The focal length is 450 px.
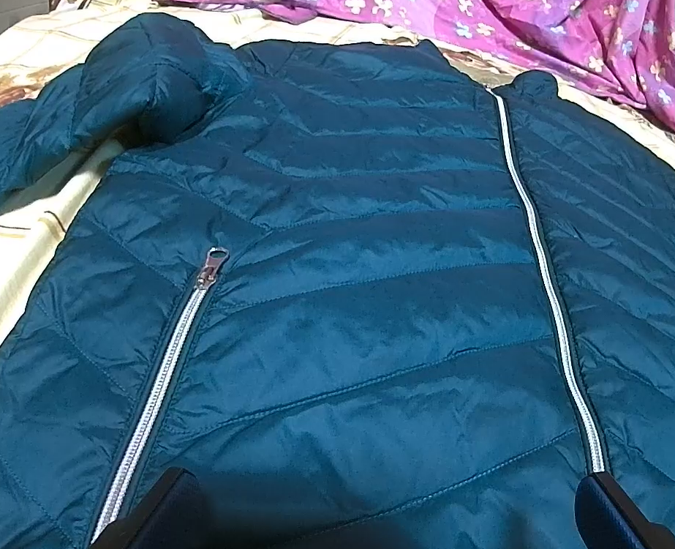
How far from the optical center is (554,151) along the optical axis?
0.37m

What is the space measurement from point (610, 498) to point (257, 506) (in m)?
0.10

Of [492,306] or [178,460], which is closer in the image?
[178,460]

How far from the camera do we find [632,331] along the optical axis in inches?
8.17

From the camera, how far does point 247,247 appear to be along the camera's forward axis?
21.6 cm

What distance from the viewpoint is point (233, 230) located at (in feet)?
0.73

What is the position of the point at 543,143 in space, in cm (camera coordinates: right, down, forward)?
(18.5, -12.8, 37.5)

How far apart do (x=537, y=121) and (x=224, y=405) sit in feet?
1.29

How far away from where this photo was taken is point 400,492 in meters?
0.13

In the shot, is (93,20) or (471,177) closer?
(471,177)

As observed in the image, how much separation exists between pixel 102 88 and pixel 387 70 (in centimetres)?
25.9

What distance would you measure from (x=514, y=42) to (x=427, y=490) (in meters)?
0.98

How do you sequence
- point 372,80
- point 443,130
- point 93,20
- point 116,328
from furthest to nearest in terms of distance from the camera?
point 93,20, point 372,80, point 443,130, point 116,328

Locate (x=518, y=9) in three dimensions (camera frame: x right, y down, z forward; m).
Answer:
(0.369, -0.607, 0.816)

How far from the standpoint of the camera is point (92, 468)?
0.13 metres

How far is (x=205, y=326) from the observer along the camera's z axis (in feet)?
0.58

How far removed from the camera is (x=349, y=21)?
66.4 cm

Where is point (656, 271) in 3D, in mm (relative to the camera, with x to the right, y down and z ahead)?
(219, -11, 257)

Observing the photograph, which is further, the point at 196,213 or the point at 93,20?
the point at 93,20

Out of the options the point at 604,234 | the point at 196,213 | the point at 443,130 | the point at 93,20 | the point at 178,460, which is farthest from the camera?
the point at 93,20

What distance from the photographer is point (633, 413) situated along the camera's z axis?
166 mm

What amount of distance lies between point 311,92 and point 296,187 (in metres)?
0.15

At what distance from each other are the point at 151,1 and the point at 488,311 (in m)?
0.81
